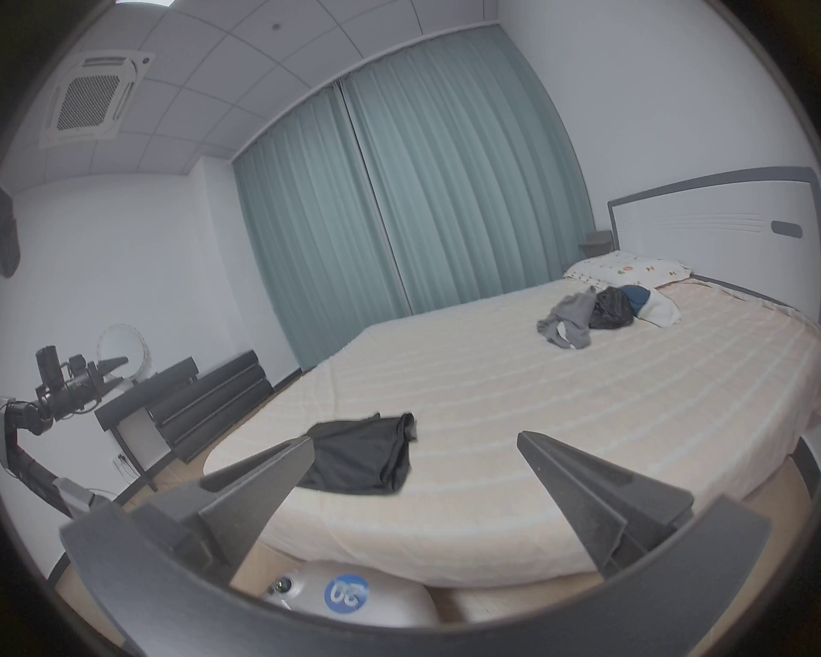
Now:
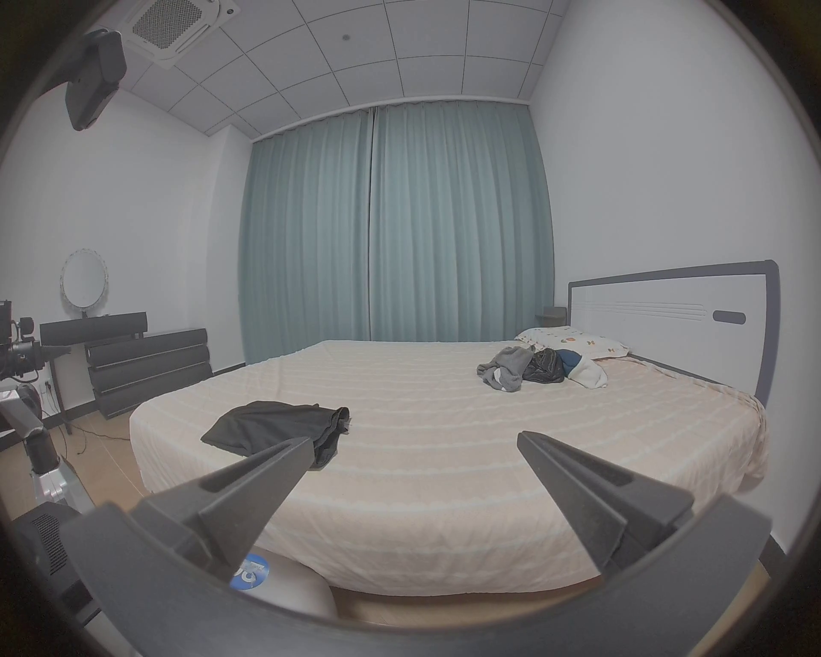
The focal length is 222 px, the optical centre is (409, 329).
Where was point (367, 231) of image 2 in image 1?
[376, 205]
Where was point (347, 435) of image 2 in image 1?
[417, 444]
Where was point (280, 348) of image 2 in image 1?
[328, 345]
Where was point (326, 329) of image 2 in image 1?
[366, 315]
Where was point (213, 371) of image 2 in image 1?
[273, 386]
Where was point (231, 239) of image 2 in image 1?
[247, 259]
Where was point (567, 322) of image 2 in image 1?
[616, 247]
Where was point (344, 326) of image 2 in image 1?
[382, 308]
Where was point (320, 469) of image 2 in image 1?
[398, 493]
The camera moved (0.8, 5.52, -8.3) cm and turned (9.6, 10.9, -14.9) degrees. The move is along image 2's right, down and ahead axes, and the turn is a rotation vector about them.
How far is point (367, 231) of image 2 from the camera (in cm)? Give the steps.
Same point in image 1: (376, 205)
Lens distortion: too large to triangulate
Depth ≈ 191.6 cm
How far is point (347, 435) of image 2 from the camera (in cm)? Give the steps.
Same point in image 1: (417, 444)
Lens distortion: too large to triangulate
Depth ≈ 46.0 cm
